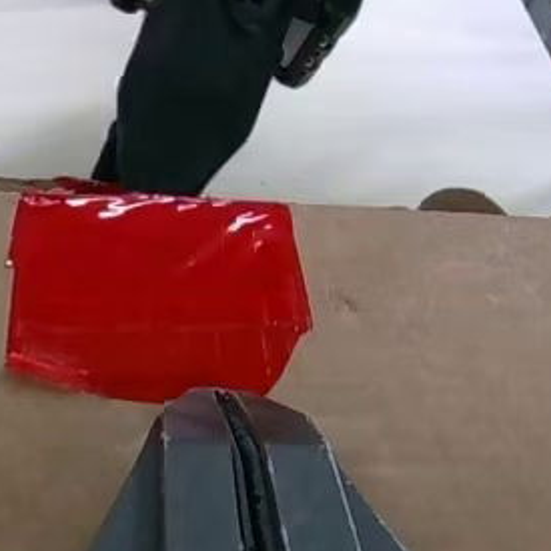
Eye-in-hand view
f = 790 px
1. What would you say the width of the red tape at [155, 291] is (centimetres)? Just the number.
4.5
